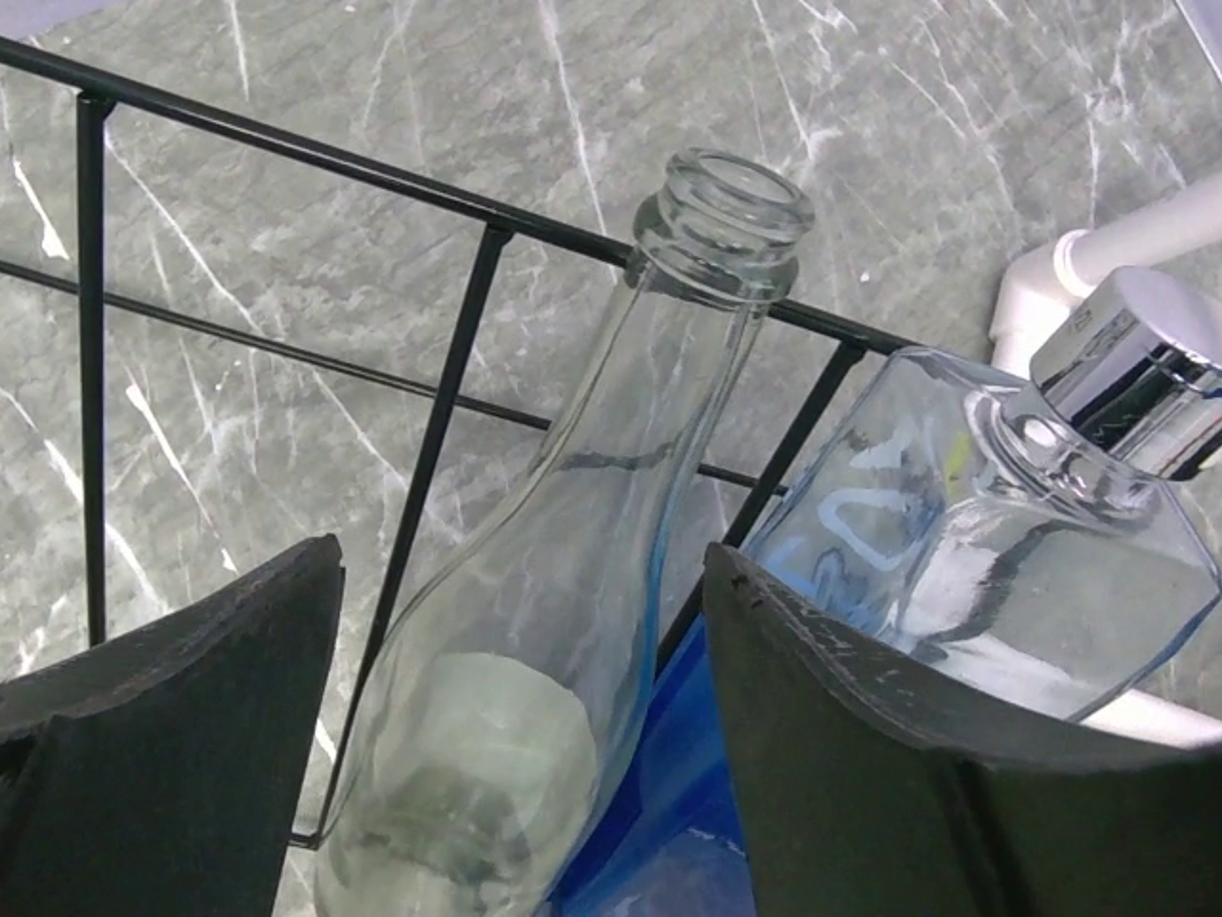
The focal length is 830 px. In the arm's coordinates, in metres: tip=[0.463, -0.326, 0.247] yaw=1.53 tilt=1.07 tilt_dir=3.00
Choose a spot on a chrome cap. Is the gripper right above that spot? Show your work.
Chrome cap: at (1156, 371)
Going straight down, the gripper lands at: (488, 573)
Offset right in the picture: about 0.098 m
Offset up in the picture: about 0.030 m
Picture right, in the arm's axes = (cos(yaw), sin(yaw)) = (cos(1.53), sin(1.53)) = (0.041, 0.999)
Picture up, in the arm's axes = (-sin(yaw), cos(yaw)) = (-0.999, 0.041)
Move = offset right * picture right + offset up * picture up = 0.098 * (0.041, 0.999) + 0.030 * (-0.999, 0.041) = (-0.026, 0.099) m
Target = tip + move = (0.463, -0.326) + (-0.026, 0.099) = (0.437, -0.227) m
Distance to move = sqrt((-0.026)^2 + 0.099^2) = 0.102 m
Lined up (within 0.02 m)? 0.102 >= 0.02, so no
